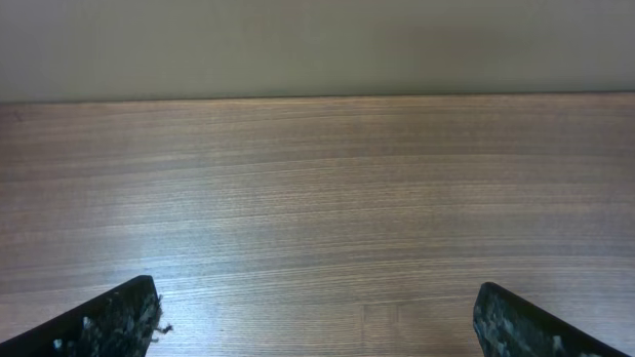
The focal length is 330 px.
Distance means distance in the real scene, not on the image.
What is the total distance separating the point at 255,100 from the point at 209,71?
0.07 m

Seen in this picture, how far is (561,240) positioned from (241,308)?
1.258ft

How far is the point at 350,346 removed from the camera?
13.86 inches

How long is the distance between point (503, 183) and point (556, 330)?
40.5cm

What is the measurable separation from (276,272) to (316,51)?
0.27 metres

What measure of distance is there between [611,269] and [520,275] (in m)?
0.11

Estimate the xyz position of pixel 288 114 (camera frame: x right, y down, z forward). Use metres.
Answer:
(-0.041, -0.091, 0.473)

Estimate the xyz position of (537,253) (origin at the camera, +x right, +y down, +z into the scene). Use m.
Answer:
(0.258, 0.089, 0.385)

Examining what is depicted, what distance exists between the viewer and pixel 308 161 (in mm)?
442

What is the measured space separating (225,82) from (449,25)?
298 millimetres

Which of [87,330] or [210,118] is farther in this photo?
[210,118]

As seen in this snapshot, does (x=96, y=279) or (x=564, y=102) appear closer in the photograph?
(x=96, y=279)

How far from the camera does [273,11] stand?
0.36 meters

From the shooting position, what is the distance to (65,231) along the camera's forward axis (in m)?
0.41

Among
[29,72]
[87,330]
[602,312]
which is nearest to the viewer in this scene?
[87,330]

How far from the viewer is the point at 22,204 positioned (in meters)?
0.43

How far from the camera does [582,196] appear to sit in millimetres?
411

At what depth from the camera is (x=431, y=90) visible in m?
0.48

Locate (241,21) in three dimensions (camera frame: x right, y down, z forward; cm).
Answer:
(-8.6, -17.8, 37.6)

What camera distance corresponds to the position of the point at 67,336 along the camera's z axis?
63 millimetres

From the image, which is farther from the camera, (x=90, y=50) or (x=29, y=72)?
(x=29, y=72)

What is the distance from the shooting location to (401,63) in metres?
0.43

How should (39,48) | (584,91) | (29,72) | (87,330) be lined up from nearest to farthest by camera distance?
(87,330) < (39,48) < (29,72) < (584,91)
